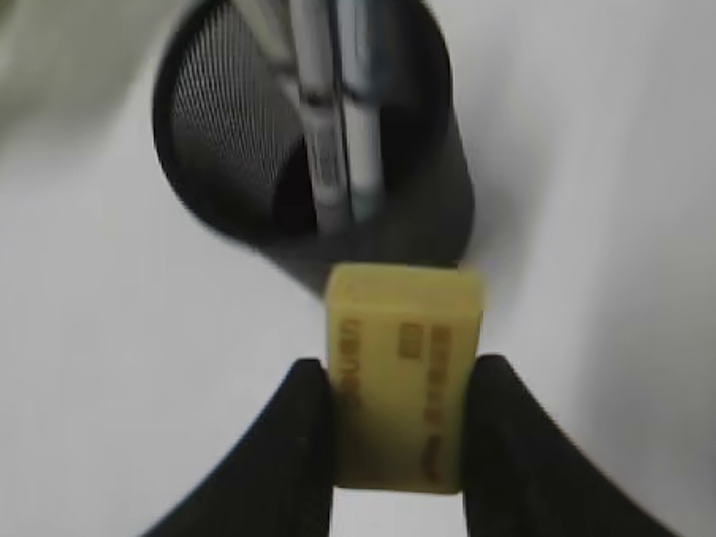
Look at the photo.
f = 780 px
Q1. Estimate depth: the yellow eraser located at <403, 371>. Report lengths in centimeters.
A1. It's roughly 10.4 cm from the lens.

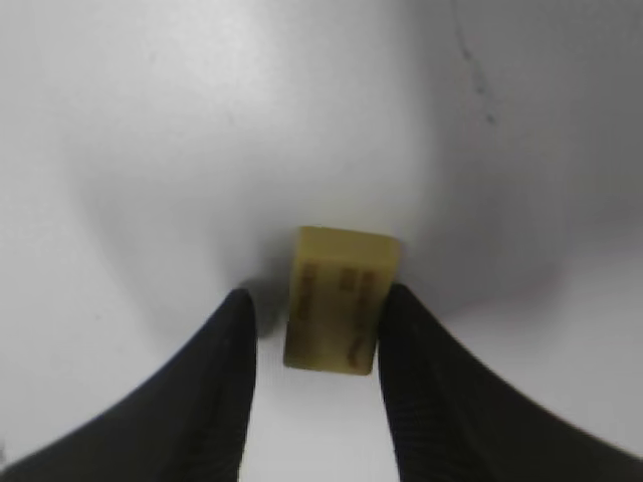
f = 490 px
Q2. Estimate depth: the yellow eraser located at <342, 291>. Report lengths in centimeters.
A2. It's roughly 10.2 cm from the lens.

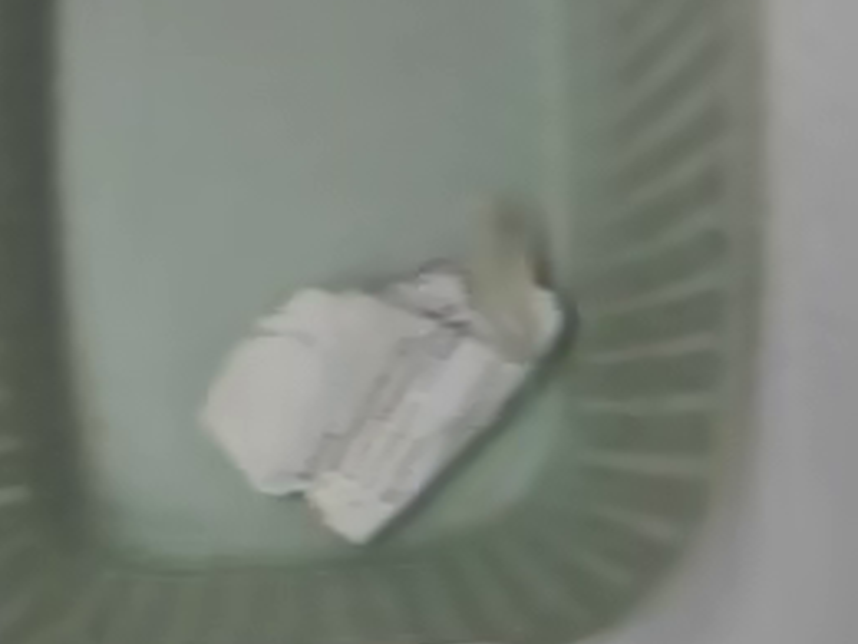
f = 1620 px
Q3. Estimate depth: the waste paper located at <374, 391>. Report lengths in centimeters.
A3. It's roughly 34.0 cm from the lens.

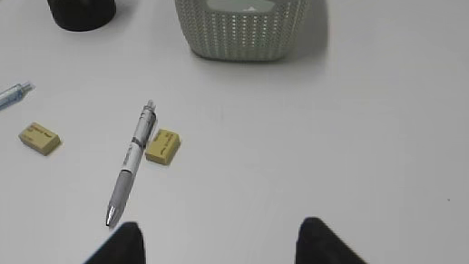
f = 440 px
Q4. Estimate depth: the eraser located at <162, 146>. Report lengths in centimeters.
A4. It's roughly 41.1 cm from the lens.

